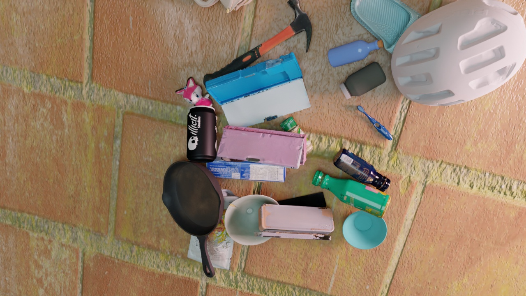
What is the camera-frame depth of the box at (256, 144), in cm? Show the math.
Edge pixels: (220, 140), (306, 152)
Physical size across the line of sight ≈ 23.2 cm
Size in the image = √((306 − 220)² + (152 − 140)²) = 87 px
Focal length ≈ 380 px
Depth = focal length × physical size / size in the image = 380 × 23.2 / 87 = 101.3 cm
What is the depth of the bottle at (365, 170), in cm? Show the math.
Edge pixels: (336, 154), (388, 187)
Physical size across the line of sight ≈ 16.7 cm
Size in the image = √((388 − 336)² + (187 − 154)²) = 62 px
Depth = focal length × physical size / size in the image = 380 × 16.7 / 62 = 102.4 cm
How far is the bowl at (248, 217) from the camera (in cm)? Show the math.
Edge pixels: (229, 204), (278, 204)
Physical size across the line of sight ≈ 14.2 cm
Size in the image = 278 − 229 = 49 px
Depth = focal length × physical size / size in the image = 380 × 14.2 / 49 = 110.1 cm
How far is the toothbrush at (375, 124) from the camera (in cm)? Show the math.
Edge pixels: (357, 107), (392, 139)
Physical size across the line of sight ≈ 12.7 cm
Size in the image = √((392 − 357)² + (139 − 107)²) = 47 px
Depth = focal length × physical size / size in the image = 380 × 12.7 / 47 = 102.7 cm
